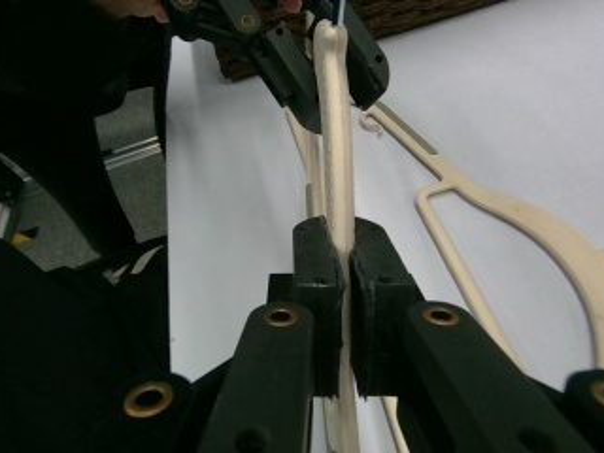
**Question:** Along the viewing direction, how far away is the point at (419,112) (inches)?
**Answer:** 11.9 inches.

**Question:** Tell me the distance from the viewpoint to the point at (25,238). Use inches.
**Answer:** 55.6 inches.

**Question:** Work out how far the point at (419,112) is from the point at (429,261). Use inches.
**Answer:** 5.0 inches.

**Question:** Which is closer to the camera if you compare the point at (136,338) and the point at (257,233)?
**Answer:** The point at (257,233).

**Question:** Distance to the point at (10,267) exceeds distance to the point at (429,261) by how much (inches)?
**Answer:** 3.3 inches.

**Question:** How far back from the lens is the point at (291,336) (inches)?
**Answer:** 2.6 inches.

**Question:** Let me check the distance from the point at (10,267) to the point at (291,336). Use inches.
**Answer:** 13.1 inches.

